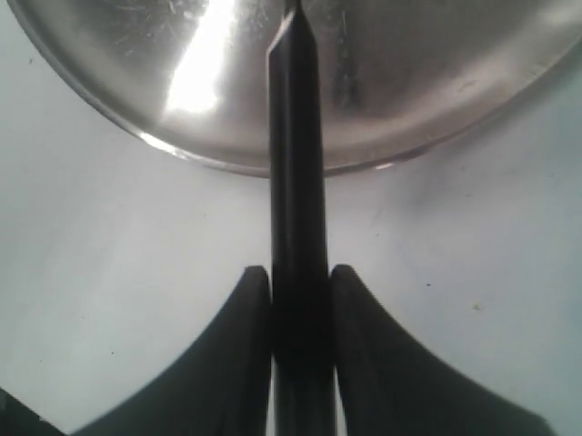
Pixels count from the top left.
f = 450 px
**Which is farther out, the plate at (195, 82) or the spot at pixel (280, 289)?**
The plate at (195, 82).

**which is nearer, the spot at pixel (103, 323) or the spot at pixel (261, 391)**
The spot at pixel (261, 391).

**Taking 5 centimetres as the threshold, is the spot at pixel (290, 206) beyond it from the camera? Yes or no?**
Yes.

